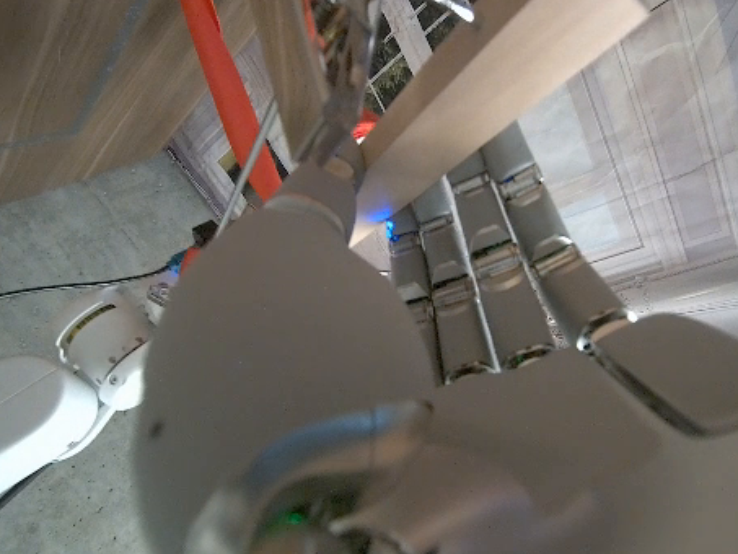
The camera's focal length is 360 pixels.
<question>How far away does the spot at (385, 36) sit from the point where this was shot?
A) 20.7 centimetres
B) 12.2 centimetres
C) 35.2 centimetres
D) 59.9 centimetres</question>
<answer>D</answer>
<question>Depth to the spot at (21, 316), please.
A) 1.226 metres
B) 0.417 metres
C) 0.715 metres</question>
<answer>C</answer>
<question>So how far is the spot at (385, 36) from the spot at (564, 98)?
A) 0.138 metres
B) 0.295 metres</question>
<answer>B</answer>
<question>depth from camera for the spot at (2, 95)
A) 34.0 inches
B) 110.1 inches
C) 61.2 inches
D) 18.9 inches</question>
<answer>D</answer>
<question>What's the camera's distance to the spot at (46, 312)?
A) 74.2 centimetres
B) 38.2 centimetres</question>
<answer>A</answer>
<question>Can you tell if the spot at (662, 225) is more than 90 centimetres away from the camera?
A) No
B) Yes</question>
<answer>A</answer>
